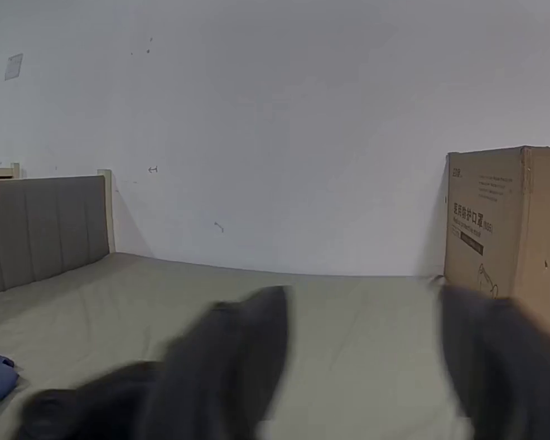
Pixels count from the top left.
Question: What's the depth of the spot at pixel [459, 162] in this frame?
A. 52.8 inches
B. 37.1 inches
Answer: B

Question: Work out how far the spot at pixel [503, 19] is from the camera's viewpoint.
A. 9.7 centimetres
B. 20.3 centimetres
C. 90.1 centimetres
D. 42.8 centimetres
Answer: C

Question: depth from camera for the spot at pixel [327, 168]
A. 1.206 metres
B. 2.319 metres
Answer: A

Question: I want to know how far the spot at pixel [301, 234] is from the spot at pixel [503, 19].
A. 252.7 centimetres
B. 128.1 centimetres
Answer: B

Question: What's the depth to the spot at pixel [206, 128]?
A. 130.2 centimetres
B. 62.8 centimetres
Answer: A

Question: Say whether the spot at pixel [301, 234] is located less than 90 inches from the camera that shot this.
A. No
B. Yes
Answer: B

